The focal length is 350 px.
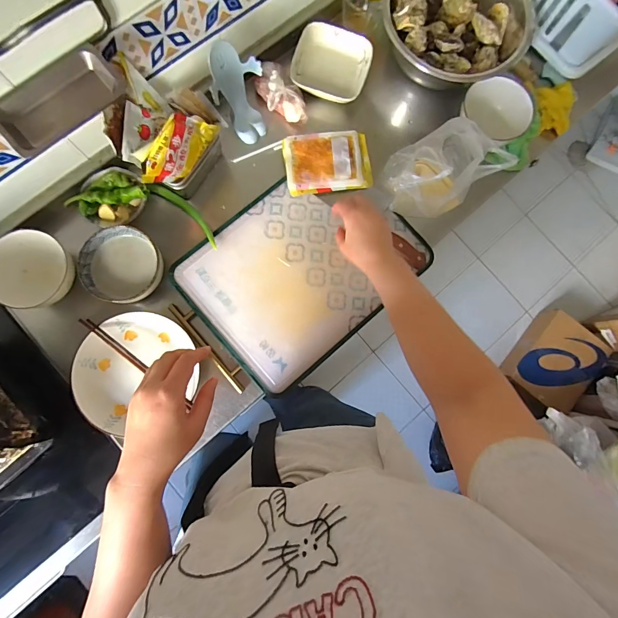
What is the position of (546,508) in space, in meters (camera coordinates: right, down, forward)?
(0.149, 0.125, 0.221)

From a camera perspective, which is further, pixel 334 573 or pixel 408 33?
pixel 408 33

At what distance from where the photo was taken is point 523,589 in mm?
179

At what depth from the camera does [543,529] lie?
213 mm

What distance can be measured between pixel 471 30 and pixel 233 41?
469 millimetres

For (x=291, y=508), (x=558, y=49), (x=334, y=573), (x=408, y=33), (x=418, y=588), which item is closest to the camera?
(x=418, y=588)

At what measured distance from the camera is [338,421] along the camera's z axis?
0.620 metres

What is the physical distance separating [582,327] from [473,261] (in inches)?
18.73

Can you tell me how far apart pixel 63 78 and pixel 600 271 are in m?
1.985

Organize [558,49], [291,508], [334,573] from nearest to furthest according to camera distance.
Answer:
[334,573] → [291,508] → [558,49]

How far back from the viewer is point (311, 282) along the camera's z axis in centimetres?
63.8

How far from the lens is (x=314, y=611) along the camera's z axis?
0.205 metres

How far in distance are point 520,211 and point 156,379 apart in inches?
66.73

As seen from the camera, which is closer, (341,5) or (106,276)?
(106,276)

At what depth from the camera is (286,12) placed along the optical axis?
0.644 metres

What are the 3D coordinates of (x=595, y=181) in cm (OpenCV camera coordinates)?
(135.0, -60.4, 166.3)

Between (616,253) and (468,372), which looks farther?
(616,253)

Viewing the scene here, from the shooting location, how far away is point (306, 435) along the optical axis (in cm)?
48.1

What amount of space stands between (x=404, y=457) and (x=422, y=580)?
28.6 centimetres

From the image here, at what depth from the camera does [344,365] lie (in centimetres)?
138.4

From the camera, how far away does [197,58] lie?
58.4 centimetres

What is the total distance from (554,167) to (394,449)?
1.790 m

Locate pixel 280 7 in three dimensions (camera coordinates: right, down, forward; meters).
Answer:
(-0.052, -0.540, 0.631)
